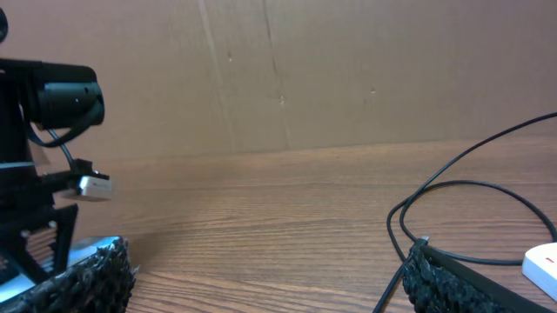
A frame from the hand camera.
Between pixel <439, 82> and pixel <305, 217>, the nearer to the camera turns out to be pixel <305, 217>.
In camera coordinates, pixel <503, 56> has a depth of 19.1 in.
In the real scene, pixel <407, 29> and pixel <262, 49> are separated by 11.1 in, point to point.
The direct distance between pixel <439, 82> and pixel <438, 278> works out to 21.4 in.
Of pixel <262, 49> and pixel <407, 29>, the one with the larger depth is pixel <262, 49>.
